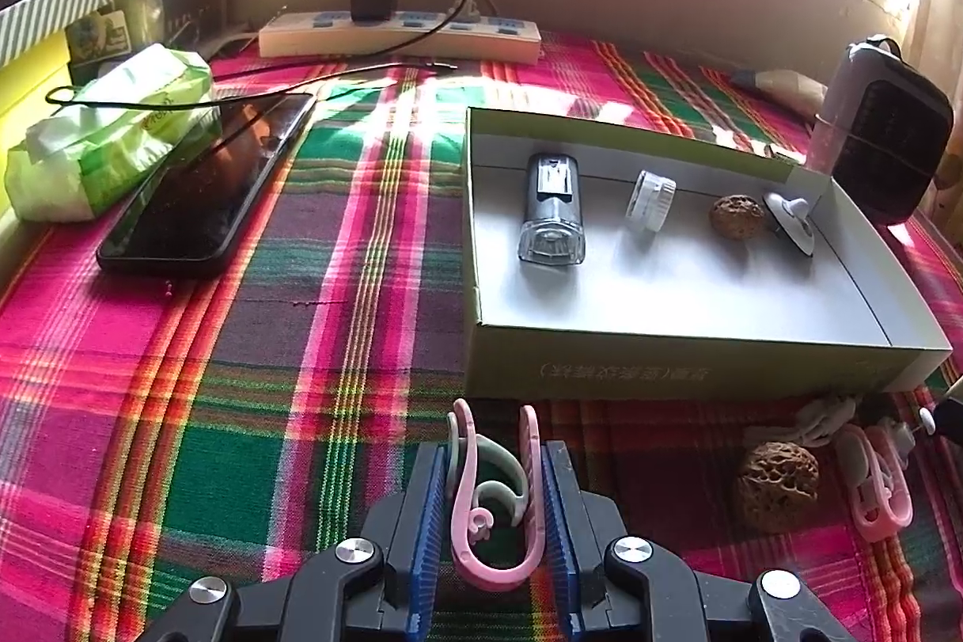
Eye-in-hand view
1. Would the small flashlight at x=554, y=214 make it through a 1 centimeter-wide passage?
No
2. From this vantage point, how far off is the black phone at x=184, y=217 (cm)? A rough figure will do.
About 19 centimeters
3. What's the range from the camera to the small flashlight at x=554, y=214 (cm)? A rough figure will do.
About 19 centimeters
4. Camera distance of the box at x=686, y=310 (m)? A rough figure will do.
About 0.20 meters
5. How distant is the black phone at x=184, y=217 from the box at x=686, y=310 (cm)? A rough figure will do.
About 23 centimeters
